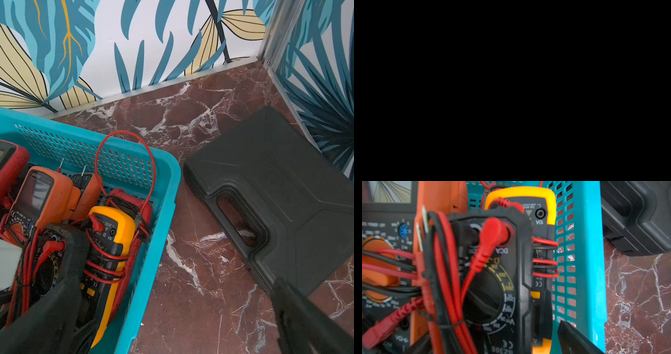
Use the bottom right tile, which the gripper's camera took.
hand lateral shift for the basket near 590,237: right 8.1 cm
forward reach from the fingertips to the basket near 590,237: 4.4 cm
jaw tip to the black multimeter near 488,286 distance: 4.6 cm
